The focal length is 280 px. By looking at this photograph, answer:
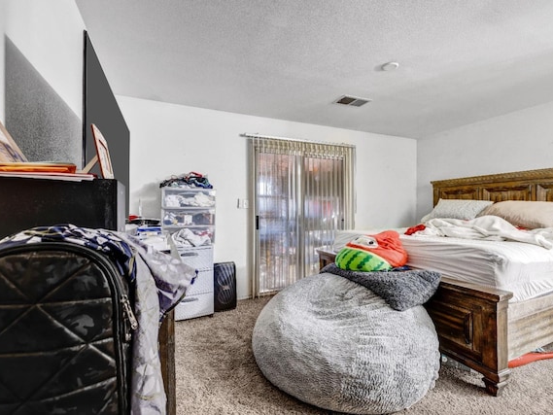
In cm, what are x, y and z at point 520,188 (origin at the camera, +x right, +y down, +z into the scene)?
(279, -22, 314)

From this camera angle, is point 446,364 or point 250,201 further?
point 250,201

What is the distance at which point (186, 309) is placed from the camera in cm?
273

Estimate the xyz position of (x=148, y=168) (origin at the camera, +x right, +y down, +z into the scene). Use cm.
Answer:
(-136, -41, 308)

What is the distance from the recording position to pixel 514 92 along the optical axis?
8.93ft

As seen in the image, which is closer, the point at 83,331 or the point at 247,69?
the point at 83,331

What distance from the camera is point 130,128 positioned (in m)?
3.00

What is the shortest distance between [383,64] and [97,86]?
2.01m

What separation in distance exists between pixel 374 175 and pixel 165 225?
3.00 metres

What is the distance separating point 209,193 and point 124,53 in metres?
1.42

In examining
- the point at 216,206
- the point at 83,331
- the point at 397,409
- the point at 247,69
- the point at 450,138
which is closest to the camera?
the point at 83,331

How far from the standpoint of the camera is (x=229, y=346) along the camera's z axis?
7.12 ft

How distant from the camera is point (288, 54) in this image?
2082mm

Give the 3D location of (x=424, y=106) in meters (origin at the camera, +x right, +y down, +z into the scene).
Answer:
(1.66, -1.14, 3.13)

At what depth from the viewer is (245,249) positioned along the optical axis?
11.4 ft

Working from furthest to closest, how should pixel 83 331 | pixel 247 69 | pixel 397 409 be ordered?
pixel 247 69, pixel 397 409, pixel 83 331

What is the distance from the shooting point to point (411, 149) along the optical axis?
452cm

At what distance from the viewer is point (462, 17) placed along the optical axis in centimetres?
163

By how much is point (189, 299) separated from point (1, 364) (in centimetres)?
244

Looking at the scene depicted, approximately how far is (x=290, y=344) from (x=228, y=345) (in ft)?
2.73

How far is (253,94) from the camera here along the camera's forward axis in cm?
284

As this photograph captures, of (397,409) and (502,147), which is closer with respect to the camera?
(397,409)

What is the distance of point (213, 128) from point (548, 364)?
353 cm
